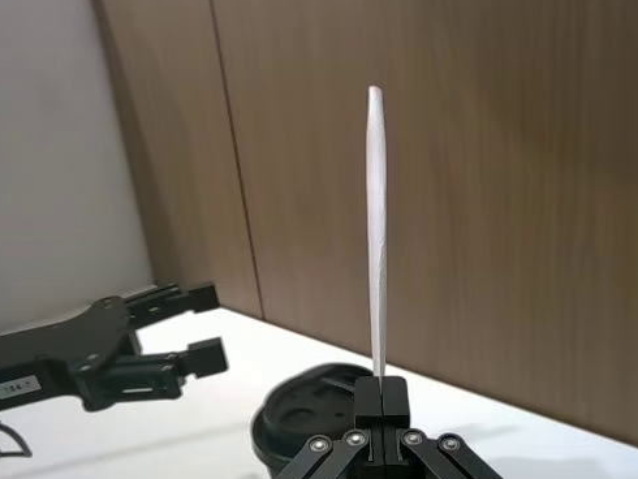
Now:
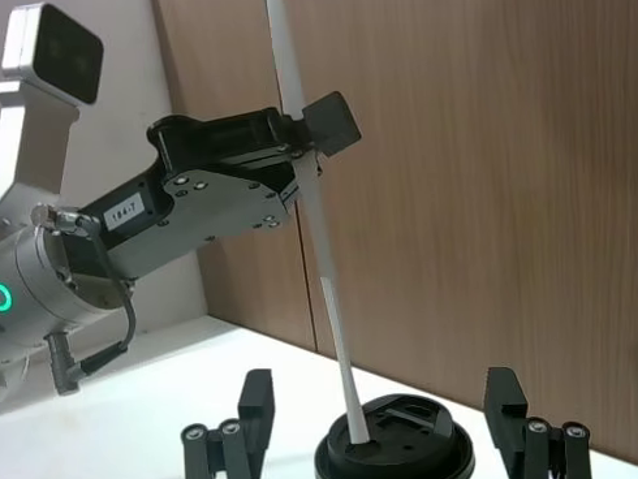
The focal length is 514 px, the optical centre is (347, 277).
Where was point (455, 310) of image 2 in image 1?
[395, 278]
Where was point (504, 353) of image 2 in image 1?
[442, 320]
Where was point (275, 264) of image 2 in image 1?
[220, 232]
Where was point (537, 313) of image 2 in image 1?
[471, 280]
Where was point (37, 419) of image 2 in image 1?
out of view
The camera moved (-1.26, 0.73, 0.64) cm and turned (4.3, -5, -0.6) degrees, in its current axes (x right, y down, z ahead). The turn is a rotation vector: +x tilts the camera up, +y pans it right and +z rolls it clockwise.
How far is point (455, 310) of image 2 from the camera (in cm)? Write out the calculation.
Match in image 1: (395, 278)
Lens distortion: small
Without the rotation = (395, 278) rotated by (-4.3, 5, 0.6) degrees = (441, 318)
Disparity in x = 441 - 455 = -14 px
Pixels from centre = 441 - 347 = 94 px
Depth = (focal length · move right - pixels from centre · move ahead) / disparity = (514 · (-1.26) - 94 · 0.64) / (-14) = (-647.64 - 60.16) / (-14) = -707.8 / (-14) = 50.6 cm
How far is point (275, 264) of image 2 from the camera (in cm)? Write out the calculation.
Match in image 1: (220, 232)
Lens distortion: small
Without the rotation = (220, 232) rotated by (-4.3, 5, 0.6) degrees = (267, 270)
Disparity in x = 267 - 275 = -8 px, too small to triangulate
Estimated depth ≈ 74.5 cm
